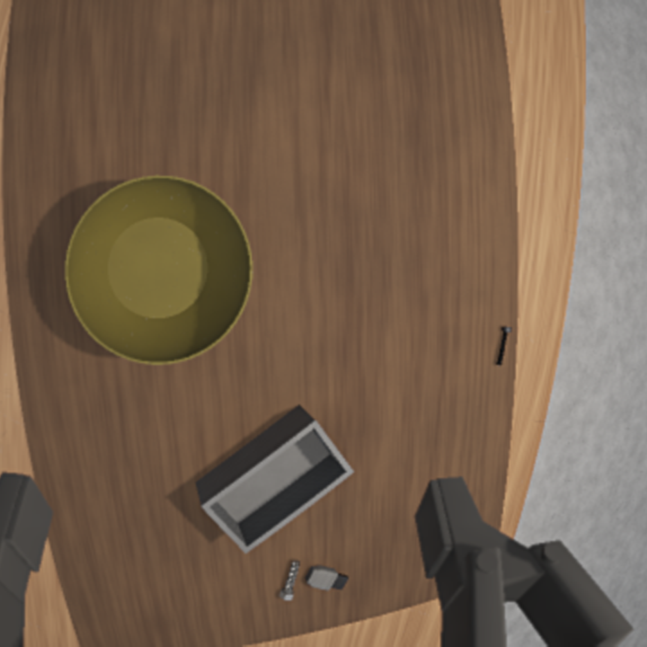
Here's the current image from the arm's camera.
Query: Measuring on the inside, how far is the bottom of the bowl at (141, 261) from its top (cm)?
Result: 4.0
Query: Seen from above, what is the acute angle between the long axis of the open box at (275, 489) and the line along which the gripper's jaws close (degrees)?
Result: 35
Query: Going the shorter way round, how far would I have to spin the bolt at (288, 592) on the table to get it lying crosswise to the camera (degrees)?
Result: 75
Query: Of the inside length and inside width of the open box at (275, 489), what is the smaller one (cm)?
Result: 3.8
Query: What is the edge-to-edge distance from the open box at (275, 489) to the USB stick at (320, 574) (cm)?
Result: 6.5
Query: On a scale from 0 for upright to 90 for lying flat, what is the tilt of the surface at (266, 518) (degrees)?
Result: 1
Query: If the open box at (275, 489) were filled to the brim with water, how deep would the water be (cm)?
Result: 3.1
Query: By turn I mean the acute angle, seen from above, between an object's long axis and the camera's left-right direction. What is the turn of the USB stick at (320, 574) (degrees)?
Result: 27
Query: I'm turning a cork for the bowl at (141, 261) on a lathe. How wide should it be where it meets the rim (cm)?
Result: 9.5
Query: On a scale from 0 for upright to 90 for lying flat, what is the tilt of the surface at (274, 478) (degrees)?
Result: 90
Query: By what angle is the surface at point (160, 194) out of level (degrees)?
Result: 64
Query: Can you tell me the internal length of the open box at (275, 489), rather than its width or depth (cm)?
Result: 7.8
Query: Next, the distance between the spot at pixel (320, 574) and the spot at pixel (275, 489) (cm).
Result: 7.8
